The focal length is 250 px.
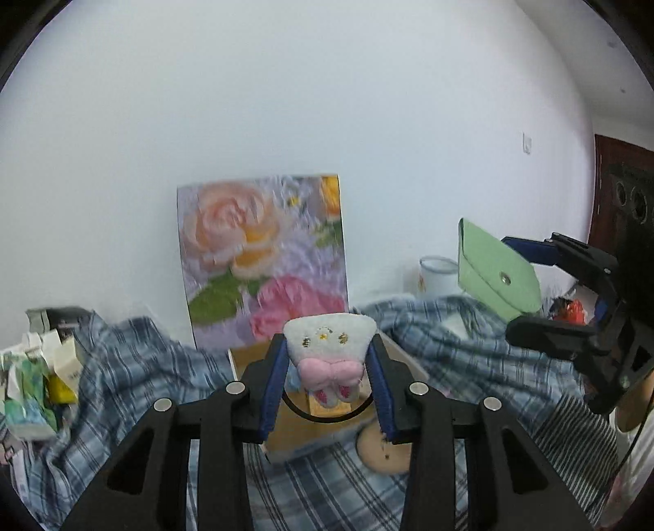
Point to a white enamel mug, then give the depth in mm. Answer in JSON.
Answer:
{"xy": [437, 274], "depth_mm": 527}

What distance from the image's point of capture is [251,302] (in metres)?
0.415

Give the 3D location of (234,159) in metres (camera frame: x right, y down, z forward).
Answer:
(-0.164, -0.207, 0.396)

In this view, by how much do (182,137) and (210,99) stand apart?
85 mm

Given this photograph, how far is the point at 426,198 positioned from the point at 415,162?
0.101m

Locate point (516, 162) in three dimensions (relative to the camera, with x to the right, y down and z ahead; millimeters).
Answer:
(750, -449, 722)

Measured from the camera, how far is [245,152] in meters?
0.399

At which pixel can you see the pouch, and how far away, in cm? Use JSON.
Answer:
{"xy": [495, 272], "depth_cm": 12.2}

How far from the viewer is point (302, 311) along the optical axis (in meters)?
0.444

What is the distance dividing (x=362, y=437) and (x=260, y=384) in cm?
22.9

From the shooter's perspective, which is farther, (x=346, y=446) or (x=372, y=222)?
(x=372, y=222)

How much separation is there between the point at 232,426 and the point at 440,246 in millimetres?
718

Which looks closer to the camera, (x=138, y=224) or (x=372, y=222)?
(x=138, y=224)

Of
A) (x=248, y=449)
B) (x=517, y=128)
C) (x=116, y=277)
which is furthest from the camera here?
(x=517, y=128)

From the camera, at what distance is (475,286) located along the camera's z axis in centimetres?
10.8

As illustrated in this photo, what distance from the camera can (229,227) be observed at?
0.392 m

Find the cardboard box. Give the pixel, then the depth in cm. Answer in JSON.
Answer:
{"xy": [303, 425], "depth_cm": 27.6}

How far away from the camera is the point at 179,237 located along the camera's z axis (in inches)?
14.44

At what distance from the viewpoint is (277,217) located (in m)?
0.416

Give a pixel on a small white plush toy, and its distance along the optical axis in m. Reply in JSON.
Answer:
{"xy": [330, 341], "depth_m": 0.107}

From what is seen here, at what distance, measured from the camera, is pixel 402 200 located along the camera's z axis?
57.5 cm
